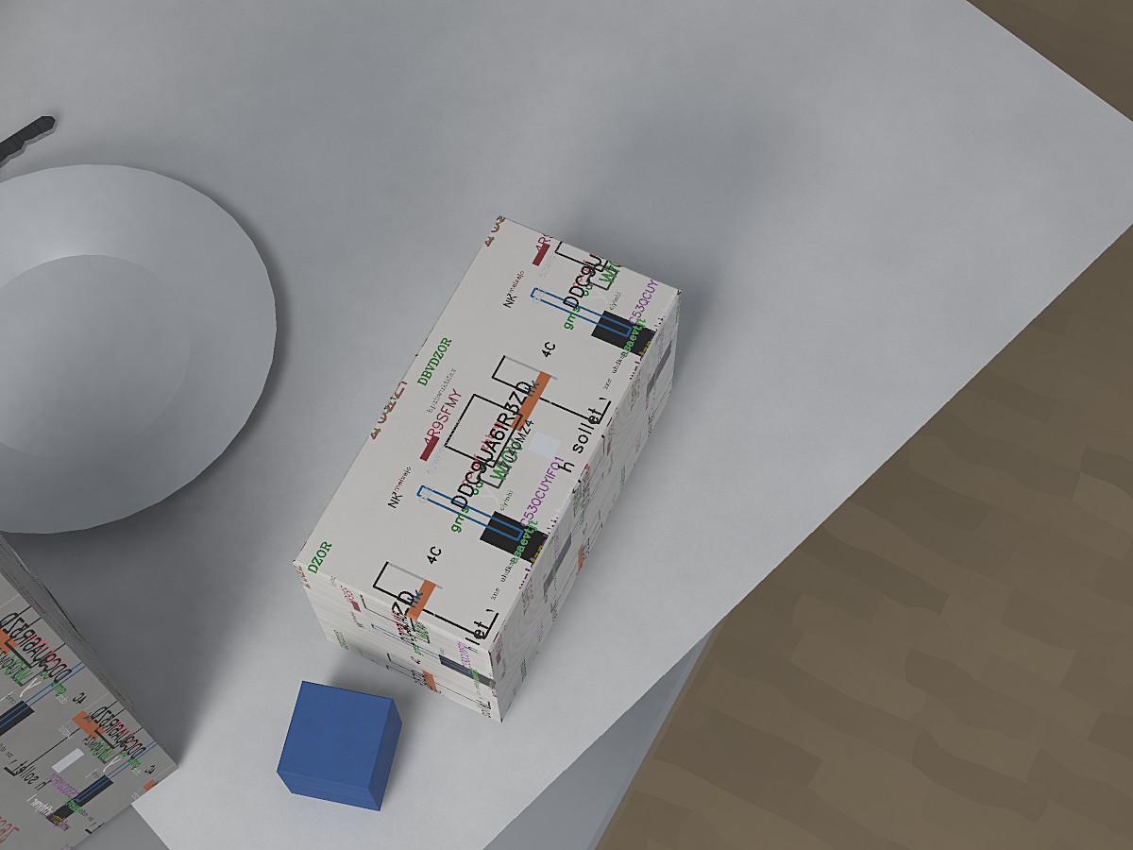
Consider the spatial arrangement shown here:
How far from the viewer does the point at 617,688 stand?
1.725ft

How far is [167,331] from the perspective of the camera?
57.9 centimetres

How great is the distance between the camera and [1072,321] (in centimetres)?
164.5

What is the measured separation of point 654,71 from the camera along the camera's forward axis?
0.63 meters

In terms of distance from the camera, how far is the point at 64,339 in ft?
1.90

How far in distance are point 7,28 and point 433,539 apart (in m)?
0.31

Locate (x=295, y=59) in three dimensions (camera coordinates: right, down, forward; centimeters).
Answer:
(-10.5, -14.2, 63.5)

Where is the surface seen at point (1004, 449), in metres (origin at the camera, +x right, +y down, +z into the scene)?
(0.423, 0.023, 1.585)

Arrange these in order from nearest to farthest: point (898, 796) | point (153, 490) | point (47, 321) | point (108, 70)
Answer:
point (153, 490) < point (47, 321) < point (108, 70) < point (898, 796)

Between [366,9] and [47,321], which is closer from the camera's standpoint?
[47,321]

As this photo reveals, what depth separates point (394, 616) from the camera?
0.47m

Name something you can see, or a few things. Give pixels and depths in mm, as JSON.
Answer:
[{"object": "cube", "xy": [340, 745], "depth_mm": 490}]

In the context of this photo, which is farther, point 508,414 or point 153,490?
point 153,490

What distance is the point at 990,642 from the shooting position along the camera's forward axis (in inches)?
59.12

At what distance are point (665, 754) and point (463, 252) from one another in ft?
3.09

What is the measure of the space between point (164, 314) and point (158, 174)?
0.05m

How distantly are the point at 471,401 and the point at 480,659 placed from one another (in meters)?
0.08

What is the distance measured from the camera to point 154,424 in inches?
22.15
